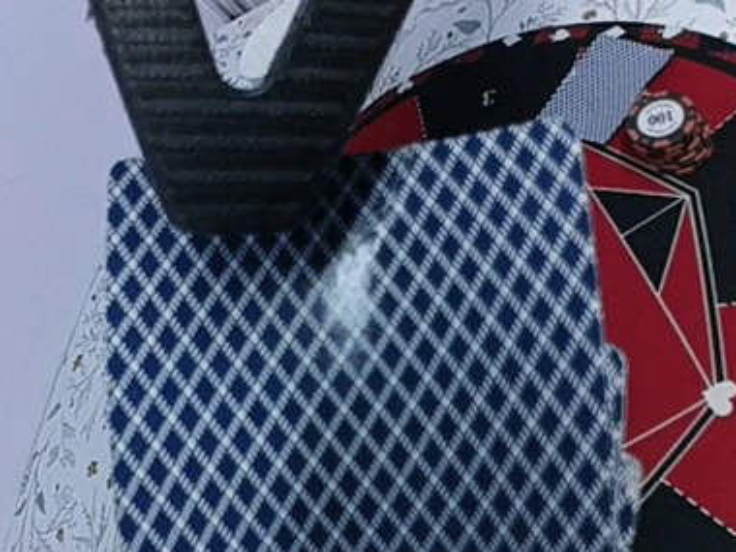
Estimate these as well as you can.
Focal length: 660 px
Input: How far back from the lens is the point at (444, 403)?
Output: 7.0 centimeters
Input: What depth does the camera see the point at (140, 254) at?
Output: 7.0 centimeters
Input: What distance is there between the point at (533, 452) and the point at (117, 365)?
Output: 4.7 centimeters
